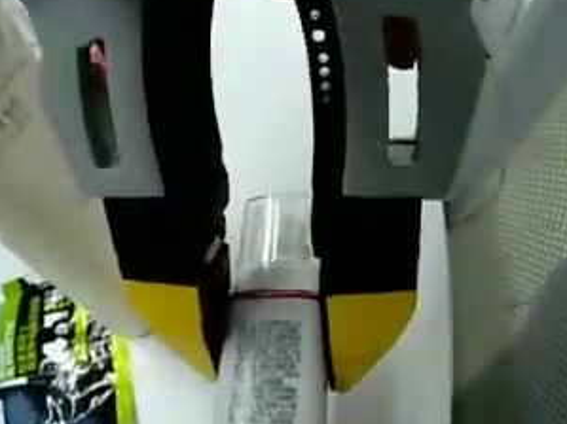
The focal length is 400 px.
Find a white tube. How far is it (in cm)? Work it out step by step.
Pixel: (272, 406)
Edges: (218, 394), (326, 400)
Apparent span = √((326 - 218)² + (400 - 394)²) = 108 px
True span ≈ 2.7 cm
Depth = focal length · true span / apparent span = 400 · 2.7 / 108 = 10.0 cm
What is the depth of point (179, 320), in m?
0.099
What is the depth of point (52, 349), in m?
0.213
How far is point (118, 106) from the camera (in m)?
0.069
